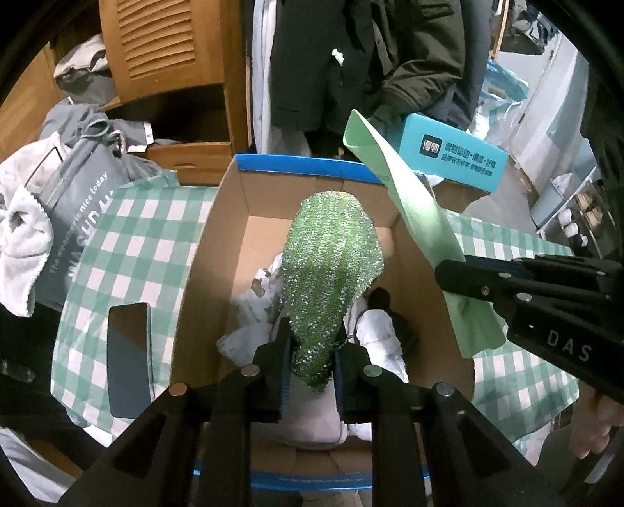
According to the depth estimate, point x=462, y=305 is 4.9 inches from the camera.
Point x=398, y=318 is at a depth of 9.8 inches.
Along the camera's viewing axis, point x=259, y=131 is 22.6 inches out.
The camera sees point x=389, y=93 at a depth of 16.0 inches.
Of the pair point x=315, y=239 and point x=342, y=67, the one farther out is point x=342, y=67.
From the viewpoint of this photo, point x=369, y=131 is 4.2 inches away.
